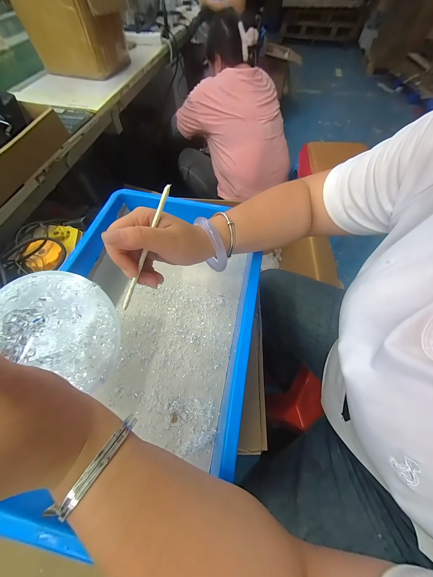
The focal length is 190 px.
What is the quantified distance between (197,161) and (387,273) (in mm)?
1031

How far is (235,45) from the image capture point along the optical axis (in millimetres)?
753

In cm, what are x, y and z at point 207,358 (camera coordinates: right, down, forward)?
(-1.5, 10.9, 30.0)

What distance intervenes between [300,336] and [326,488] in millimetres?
262

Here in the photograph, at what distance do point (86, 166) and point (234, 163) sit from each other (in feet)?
2.991

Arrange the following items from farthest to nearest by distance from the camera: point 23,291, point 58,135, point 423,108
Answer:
point 423,108
point 58,135
point 23,291

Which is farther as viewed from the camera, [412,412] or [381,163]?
[381,163]

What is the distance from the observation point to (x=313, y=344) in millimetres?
449

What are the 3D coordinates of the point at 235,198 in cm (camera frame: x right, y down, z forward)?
(9.5, -43.9, 94.5)

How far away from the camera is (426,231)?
0.171 m

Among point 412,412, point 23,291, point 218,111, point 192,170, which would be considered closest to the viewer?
point 412,412

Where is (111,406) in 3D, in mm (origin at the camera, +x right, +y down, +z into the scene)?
(-145, 163, 268)

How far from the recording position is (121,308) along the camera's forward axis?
1.099 feet

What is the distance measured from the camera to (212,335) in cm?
31.8

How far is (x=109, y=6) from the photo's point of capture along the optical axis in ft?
1.706

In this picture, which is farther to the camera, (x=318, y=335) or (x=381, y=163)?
(x=318, y=335)

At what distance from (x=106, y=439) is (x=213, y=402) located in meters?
0.177

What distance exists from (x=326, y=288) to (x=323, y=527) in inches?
16.37

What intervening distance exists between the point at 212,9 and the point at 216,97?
0.718 metres

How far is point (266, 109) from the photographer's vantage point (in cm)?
82.2

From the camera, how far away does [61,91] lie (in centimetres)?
57.0

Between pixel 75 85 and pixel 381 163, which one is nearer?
pixel 381 163

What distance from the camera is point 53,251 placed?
0.346m
